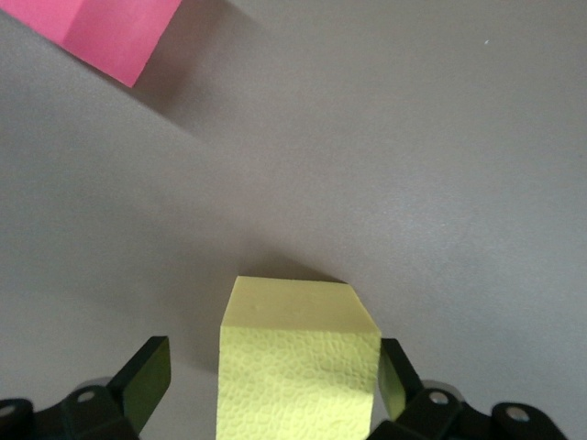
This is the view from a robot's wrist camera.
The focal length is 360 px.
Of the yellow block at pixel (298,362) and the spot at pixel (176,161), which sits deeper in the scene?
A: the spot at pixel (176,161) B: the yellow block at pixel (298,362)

A

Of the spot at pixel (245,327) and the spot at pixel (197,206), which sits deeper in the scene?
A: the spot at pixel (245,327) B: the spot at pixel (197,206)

B

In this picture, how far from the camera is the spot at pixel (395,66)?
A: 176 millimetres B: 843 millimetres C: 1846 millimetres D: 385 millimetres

A

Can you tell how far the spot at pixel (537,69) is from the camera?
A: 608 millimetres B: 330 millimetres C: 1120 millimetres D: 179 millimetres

D

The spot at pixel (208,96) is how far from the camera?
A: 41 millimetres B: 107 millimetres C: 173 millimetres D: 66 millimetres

C

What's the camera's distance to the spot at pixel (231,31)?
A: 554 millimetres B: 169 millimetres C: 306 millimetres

B

